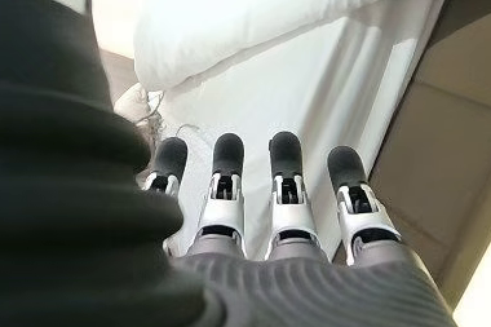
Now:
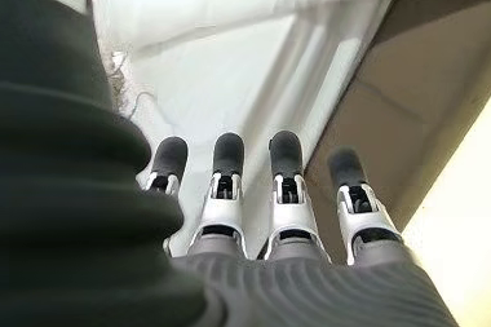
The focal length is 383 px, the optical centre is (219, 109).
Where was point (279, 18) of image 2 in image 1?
[330, 22]
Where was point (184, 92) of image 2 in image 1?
[227, 116]
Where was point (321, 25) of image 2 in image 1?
[374, 25]
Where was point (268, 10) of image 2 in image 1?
[316, 16]
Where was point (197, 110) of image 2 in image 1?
[243, 130]
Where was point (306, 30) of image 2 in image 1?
[359, 32]
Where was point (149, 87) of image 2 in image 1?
[189, 119]
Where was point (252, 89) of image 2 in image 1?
[304, 98]
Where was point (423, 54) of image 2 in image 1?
[488, 45]
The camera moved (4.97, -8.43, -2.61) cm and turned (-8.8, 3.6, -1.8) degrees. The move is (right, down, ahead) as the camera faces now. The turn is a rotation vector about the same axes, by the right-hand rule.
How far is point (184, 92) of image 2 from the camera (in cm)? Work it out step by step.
Match in image 1: (227, 116)
Lens distortion: small
Without the rotation = (227, 116) rotated by (8.8, -3.6, 1.8) degrees = (204, 57)
Parallax in y = 57 - 92 = -35 px
Pixels from centre = 57 - 109 = -52 px
Depth = (focal length × move down - pixels from centre × move ahead) / parallax = (383 × (-8.43) - (-52) × (-2.61)) / (-35) = (-3228.69 - 135.72) / (-35) = -3364.41 / (-35) = 96.1 cm
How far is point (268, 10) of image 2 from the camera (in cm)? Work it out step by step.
Match in image 1: (316, 16)
Lens distortion: small
Without the rotation = (316, 16) rotated by (8.8, -3.6, 1.8) degrees = (299, -44)
Parallax in y = -44 - 10 = -54 px
Pixels from centre = -44 - 109 = -153 px
Depth = (focal length × move down - pixels from centre × move ahead) / parallax = (383 × (-8.43) - (-153) × (-2.61)) / (-54) = (-3228.69 - 399.33) / (-54) = -3628.02 / (-54) = 67.2 cm
